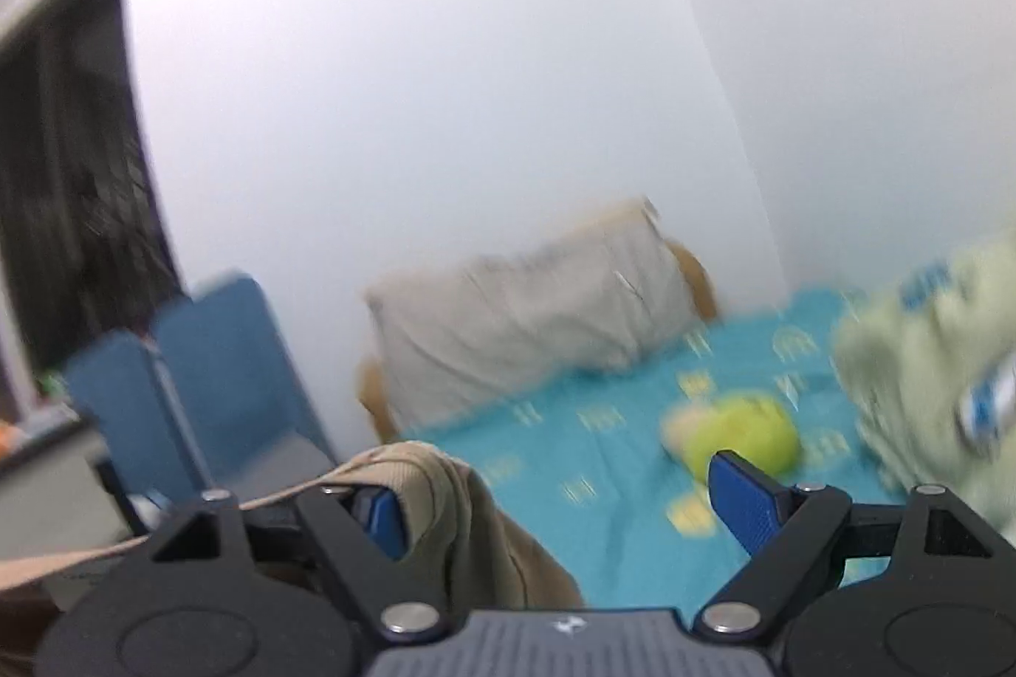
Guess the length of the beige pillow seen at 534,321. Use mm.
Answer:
672 millimeters
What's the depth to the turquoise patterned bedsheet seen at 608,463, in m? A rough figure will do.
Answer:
0.75 meters
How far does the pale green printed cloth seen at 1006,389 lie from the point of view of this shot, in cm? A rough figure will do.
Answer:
27 centimeters
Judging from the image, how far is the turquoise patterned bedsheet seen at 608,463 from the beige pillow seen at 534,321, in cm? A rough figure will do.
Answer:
43 centimeters
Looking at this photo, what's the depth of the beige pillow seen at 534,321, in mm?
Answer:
1109 millimeters
